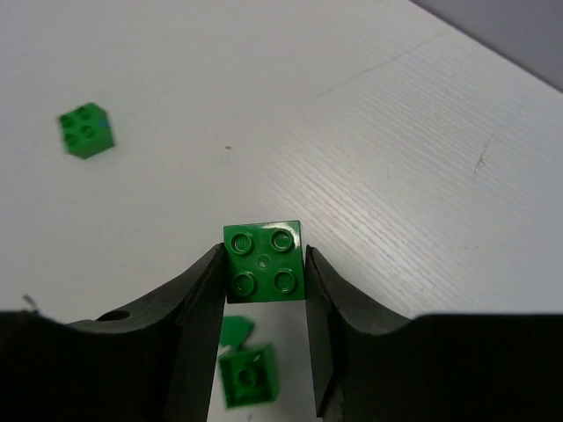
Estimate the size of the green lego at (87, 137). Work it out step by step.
Physical span ≈ 3.8 cm
Edge pixels: (78, 107), (93, 154)
Apparent span = √((93 - 78)² + (154 - 107)²) = 49 px
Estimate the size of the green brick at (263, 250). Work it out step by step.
Physical span ≈ 3.0 cm
Edge pixels: (262, 223), (266, 300)
Apparent span = √((266 - 262)² + (300 - 223)²) = 77 px
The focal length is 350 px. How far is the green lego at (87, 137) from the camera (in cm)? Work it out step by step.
Distance = focal length × physical span / apparent span = 350 × 3.8 / 49 = 27.1 cm
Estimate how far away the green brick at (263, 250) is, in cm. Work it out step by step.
Distance = focal length × physical span / apparent span = 350 × 3.0 / 77 = 13.6 cm
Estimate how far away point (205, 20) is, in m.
0.27
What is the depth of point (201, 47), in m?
0.27
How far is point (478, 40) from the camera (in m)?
0.23
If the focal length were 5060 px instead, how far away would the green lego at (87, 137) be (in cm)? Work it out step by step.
Distance = focal length × physical span / apparent span = 5060 × 3.8 / 49 = 392.4 cm
